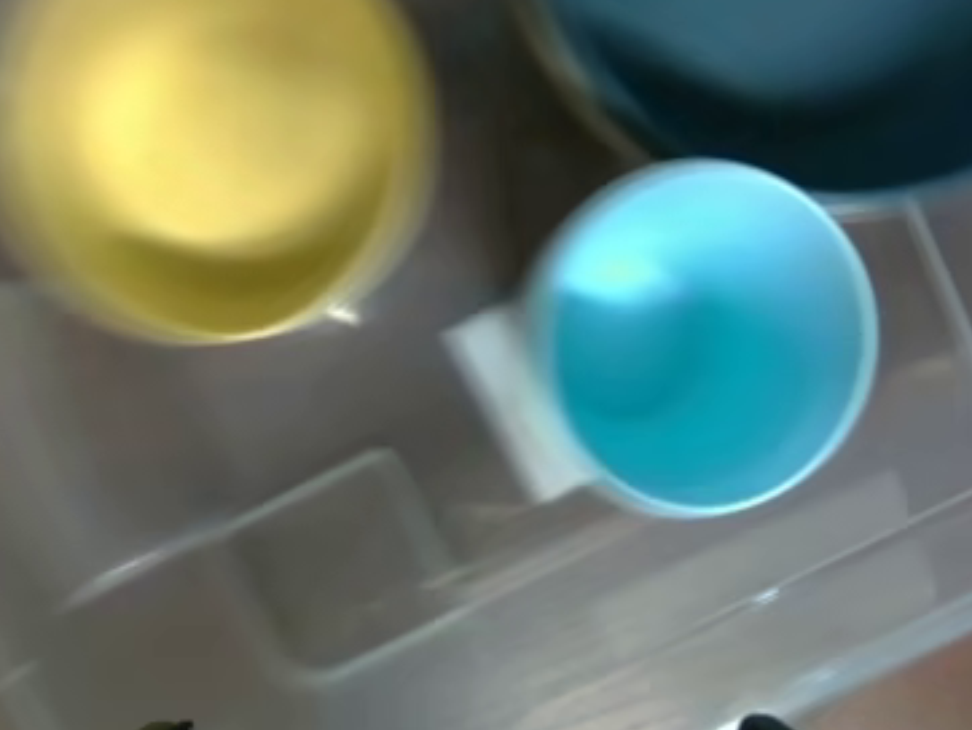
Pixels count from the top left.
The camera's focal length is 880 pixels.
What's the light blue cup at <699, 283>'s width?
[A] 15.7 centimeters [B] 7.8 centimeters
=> [B]
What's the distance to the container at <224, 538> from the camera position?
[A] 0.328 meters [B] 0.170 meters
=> [A]
